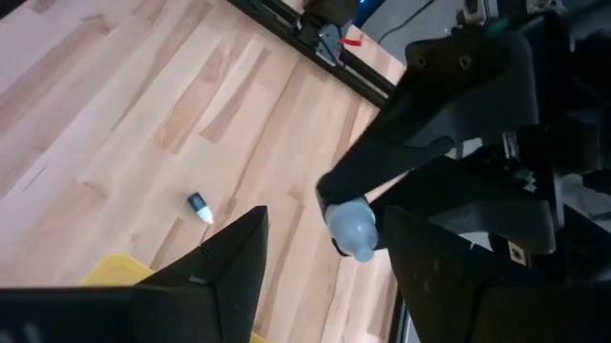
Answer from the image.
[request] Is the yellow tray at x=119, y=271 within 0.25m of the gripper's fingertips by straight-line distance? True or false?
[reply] false
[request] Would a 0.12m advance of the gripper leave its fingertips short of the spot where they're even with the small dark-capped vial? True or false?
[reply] true
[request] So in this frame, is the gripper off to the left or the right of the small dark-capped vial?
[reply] right
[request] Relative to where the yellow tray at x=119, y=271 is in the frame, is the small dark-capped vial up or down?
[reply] up
